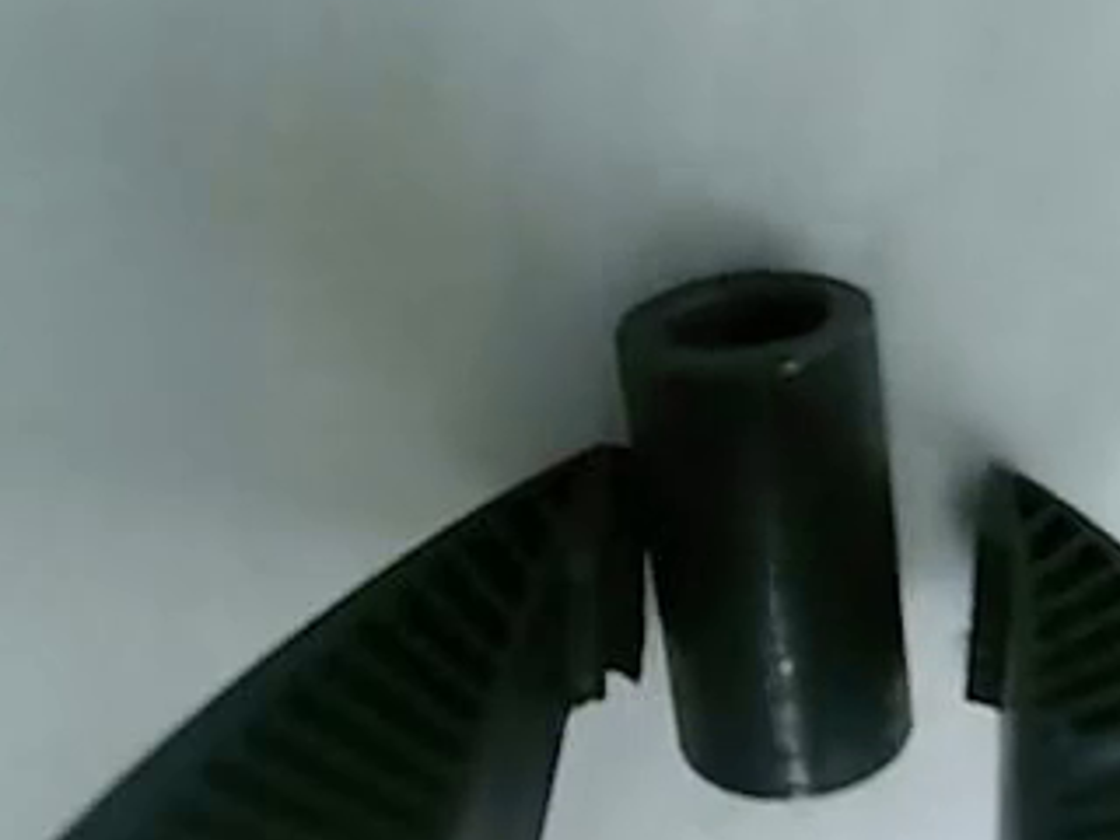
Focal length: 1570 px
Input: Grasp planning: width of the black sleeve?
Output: 2.0 cm
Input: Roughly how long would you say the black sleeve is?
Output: 4.4 cm
